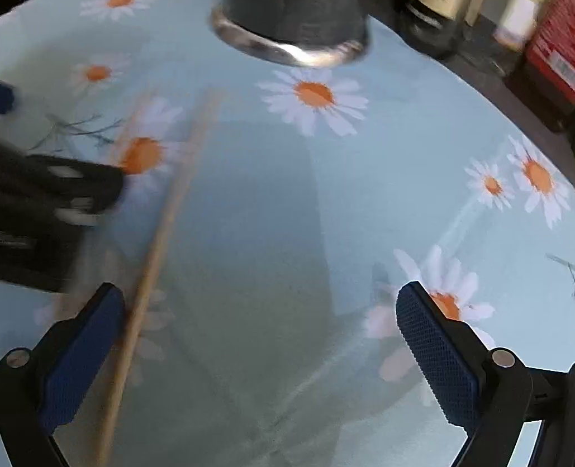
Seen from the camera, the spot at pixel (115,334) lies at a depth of 100 mm.
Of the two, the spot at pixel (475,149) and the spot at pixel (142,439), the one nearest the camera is the spot at pixel (142,439).
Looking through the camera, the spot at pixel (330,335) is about 123 mm away.
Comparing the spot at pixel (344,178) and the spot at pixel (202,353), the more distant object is the spot at pixel (344,178).
